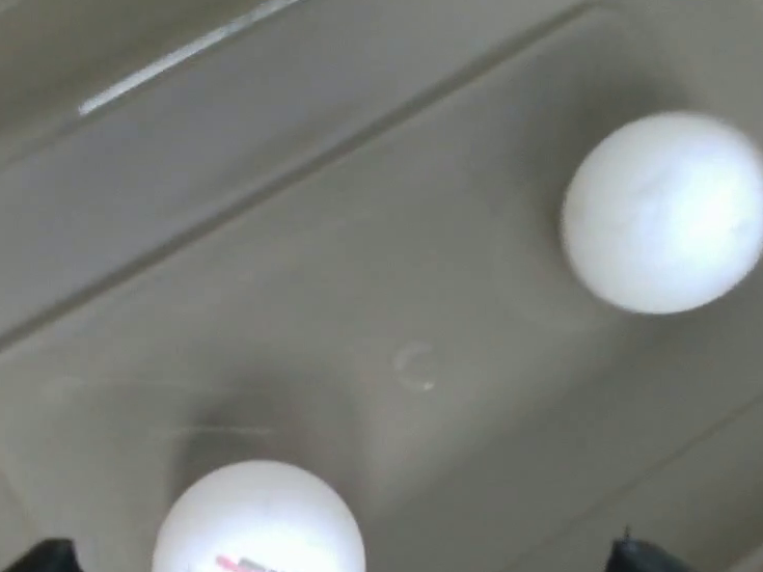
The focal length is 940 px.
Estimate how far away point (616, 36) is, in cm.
21.4
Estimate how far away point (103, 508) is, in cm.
18.8
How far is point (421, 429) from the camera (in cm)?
20.2
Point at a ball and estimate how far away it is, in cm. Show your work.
Pixel: (669, 194)
Edge pixels: (668, 113), (668, 312)
Span in pixels = 312 − 113 = 199 px
Physical span ≈ 4.1 cm
Distance from the camera = focal length × physical span / span in pixels = 940 × 4.1 / 199 = 19.4 cm
